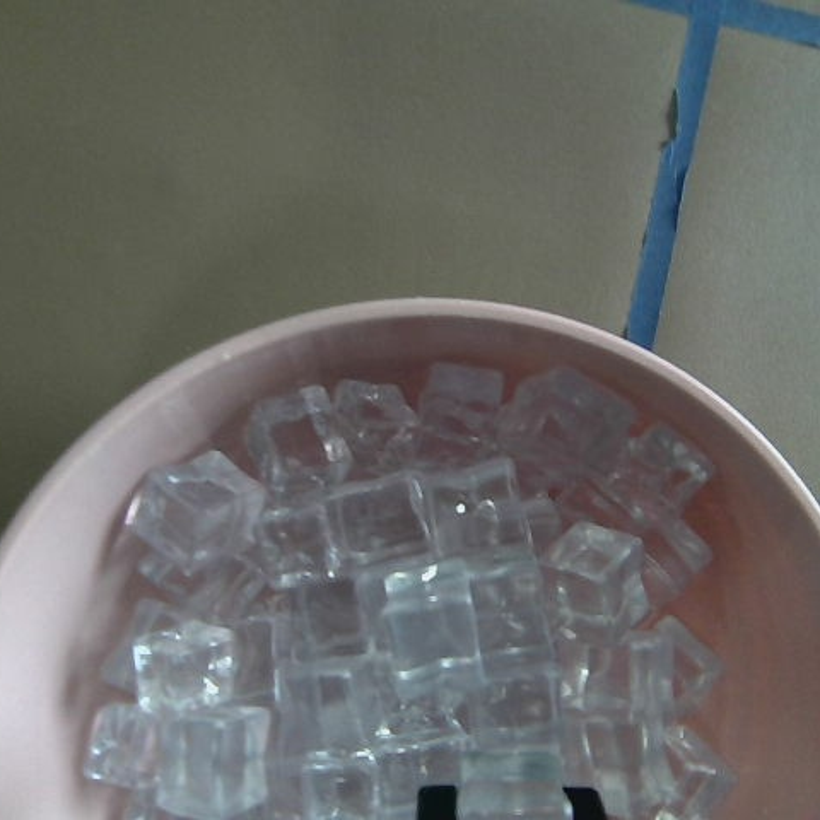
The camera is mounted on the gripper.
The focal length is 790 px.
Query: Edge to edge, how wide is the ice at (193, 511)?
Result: 1.2 in
